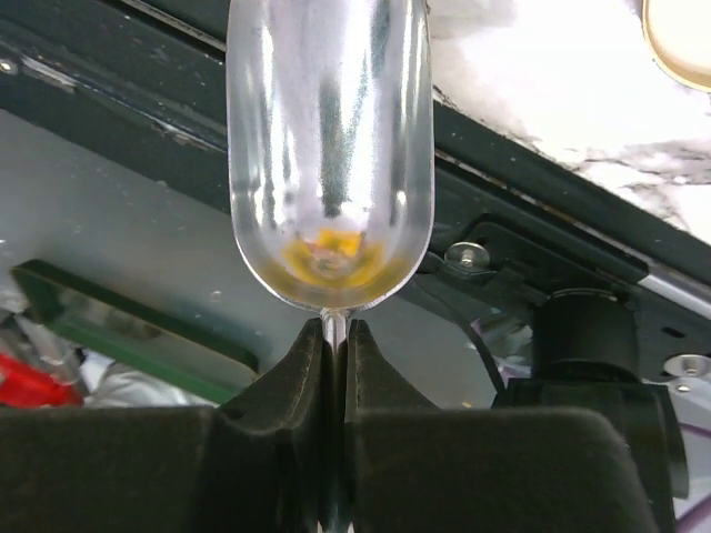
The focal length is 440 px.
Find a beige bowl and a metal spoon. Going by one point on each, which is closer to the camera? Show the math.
Beige bowl: pixel (678, 24), depth ≈ 17.2 cm
Metal spoon: pixel (329, 83), depth ≈ 12.6 cm
Compare the depths: 12.6 < 17.2
Answer: metal spoon
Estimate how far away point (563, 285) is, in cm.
28.2
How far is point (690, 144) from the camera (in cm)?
20.5
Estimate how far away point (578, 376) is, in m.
0.247
